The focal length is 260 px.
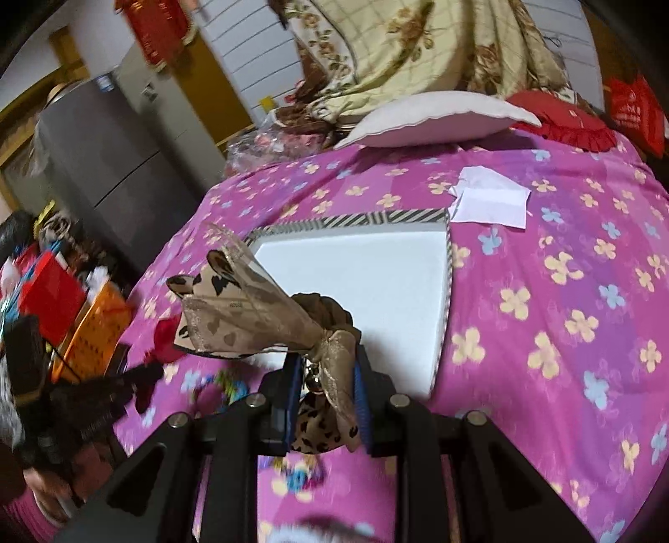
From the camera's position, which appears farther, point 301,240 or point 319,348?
point 301,240

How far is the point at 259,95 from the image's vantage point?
996mm

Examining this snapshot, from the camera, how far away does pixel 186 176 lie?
1.509 m

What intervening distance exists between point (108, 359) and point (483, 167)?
92.2cm

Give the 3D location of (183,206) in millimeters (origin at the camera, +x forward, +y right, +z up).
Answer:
(1352, -852, 483)

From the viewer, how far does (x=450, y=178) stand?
38.3 centimetres

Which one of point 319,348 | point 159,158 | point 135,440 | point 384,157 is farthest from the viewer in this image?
point 159,158

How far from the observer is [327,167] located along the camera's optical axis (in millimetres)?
612

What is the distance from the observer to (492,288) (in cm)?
22.7

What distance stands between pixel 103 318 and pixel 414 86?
43.08 inches

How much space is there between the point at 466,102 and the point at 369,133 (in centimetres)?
21.1

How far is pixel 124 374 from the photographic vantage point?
168mm

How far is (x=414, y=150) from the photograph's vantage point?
49.6 centimetres

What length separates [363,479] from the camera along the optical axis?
166 millimetres

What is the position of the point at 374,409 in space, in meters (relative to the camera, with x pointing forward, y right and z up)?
(0.076, 0.017, -0.041)

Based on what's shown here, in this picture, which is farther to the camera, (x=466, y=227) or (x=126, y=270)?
(x=126, y=270)

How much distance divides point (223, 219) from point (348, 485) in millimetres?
679

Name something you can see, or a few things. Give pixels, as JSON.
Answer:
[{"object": "orange basket", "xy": [92, 334]}, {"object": "leopard-print bow hair tie", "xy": [238, 309]}, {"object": "red cushion", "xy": [565, 121]}]
